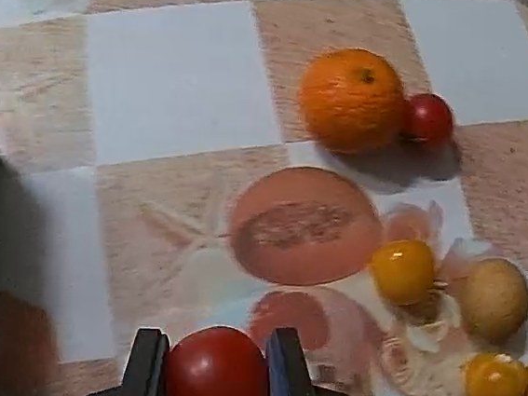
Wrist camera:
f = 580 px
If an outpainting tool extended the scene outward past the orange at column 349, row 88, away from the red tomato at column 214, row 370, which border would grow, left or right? right
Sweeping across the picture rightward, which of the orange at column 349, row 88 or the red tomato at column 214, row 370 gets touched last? the orange
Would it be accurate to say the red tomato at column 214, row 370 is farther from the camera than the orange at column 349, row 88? no
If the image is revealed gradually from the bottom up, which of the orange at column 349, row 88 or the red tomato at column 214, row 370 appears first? the red tomato
